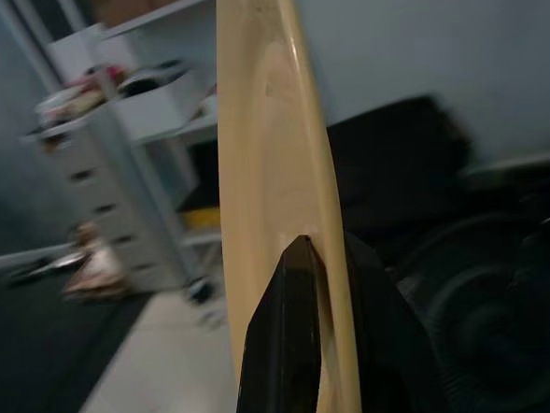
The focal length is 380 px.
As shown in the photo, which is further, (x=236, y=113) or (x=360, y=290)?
(x=236, y=113)

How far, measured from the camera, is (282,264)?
8.5 cm

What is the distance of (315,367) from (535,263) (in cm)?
50.4

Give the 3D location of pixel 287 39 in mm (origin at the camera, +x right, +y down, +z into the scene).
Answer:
(2, -32, 72)

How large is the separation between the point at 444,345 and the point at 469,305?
5.9 cm

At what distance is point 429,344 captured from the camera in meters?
0.068

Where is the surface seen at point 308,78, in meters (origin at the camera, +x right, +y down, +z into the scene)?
(0.006, -0.023, 0.069)

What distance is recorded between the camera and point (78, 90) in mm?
1262

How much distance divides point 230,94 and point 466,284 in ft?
1.349

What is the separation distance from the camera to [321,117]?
69 millimetres

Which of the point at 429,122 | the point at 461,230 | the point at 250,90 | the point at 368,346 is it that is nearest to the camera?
the point at 368,346

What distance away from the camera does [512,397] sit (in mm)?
477

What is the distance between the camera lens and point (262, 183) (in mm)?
167

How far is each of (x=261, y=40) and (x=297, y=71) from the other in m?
0.075

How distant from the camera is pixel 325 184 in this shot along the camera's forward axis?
2.72 inches

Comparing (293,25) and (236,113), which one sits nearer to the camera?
(293,25)

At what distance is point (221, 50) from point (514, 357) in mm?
512

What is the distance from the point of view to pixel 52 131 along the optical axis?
1.192 metres

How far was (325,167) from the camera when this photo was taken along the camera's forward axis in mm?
69

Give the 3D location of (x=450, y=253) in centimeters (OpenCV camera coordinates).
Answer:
(21.2, 5.7, 45.9)

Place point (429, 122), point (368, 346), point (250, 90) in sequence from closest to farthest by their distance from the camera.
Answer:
1. point (368, 346)
2. point (250, 90)
3. point (429, 122)

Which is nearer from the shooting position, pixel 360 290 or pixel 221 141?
pixel 360 290

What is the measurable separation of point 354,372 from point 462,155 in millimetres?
1017
